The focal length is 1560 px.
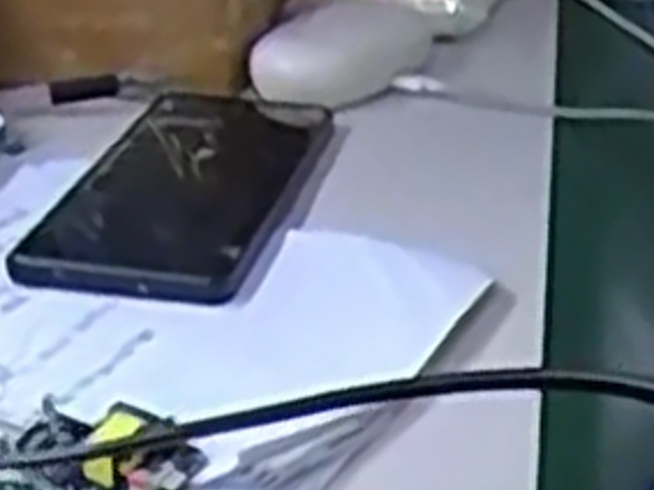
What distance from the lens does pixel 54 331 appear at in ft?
1.606

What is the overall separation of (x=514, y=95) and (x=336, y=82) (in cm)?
10.8

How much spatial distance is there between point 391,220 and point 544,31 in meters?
0.171

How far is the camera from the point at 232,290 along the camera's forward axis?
50.7cm

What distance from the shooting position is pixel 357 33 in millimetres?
700

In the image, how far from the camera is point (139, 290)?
0.506 meters

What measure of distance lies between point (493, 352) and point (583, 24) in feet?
1.074

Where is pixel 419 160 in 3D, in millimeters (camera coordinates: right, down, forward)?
(41, -37, 682)

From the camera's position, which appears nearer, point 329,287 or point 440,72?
point 329,287

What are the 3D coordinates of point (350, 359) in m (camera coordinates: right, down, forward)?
(0.007, 0.034, 0.468)

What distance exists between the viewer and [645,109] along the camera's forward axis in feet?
2.283

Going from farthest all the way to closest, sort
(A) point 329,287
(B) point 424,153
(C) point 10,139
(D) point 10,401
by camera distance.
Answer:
(B) point 424,153 → (C) point 10,139 → (A) point 329,287 → (D) point 10,401

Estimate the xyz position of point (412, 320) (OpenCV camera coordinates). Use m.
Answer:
(0.026, 0.023, 0.479)

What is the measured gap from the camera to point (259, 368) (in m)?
0.473

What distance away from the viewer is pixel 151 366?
0.476m

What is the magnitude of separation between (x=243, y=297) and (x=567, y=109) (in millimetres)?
218

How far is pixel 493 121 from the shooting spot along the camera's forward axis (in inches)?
28.07

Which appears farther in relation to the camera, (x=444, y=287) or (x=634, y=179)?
(x=634, y=179)

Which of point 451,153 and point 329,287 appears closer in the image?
point 329,287

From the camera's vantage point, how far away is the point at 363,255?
0.524 metres

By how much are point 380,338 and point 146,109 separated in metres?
0.222

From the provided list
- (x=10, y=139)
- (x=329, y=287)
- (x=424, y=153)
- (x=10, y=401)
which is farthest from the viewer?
(x=424, y=153)

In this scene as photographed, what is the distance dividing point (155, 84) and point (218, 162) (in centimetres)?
4.9
